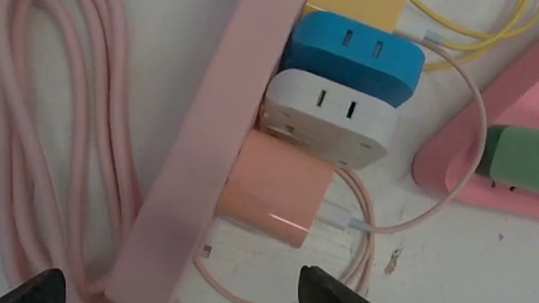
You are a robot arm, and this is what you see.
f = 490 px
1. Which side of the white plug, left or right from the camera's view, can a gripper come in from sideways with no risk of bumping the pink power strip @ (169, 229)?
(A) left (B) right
(B) right
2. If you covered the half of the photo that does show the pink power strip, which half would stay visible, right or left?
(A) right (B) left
(A) right
